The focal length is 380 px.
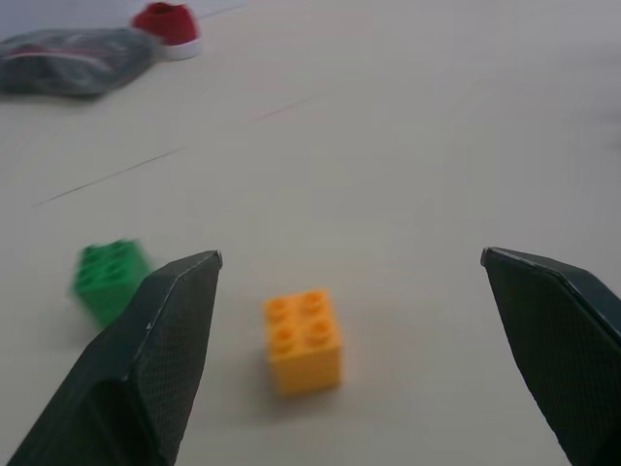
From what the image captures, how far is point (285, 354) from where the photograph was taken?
0.481 ft

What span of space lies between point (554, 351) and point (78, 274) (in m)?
0.20

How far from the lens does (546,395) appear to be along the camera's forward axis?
0.243 ft

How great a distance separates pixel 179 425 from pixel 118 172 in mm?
290

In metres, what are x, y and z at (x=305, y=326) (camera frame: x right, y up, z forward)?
(-0.002, -0.037, 0.153)

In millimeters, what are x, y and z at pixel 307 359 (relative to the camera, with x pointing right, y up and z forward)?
(-1, -49, 149)

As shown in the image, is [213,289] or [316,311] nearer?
[213,289]

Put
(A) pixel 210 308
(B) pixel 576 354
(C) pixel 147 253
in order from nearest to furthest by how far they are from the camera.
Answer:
(B) pixel 576 354 < (A) pixel 210 308 < (C) pixel 147 253

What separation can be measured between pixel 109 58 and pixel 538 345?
20.77 inches

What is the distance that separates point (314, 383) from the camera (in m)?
0.16

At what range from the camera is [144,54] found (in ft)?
1.64

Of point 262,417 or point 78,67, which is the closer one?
point 262,417

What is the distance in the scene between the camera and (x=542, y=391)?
0.07 meters

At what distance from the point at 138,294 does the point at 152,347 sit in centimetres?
1.3

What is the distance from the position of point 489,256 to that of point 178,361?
0.08 metres

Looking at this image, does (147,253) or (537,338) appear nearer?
(537,338)

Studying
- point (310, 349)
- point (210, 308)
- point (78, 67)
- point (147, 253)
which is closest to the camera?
point (210, 308)

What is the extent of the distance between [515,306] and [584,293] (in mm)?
20

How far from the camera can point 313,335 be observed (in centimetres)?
14.9

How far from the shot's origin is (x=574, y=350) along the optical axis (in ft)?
0.22

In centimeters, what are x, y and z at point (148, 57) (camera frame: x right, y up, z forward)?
(-21.7, 23.9, 51.0)

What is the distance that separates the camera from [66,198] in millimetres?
287

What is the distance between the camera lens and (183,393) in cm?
7.1
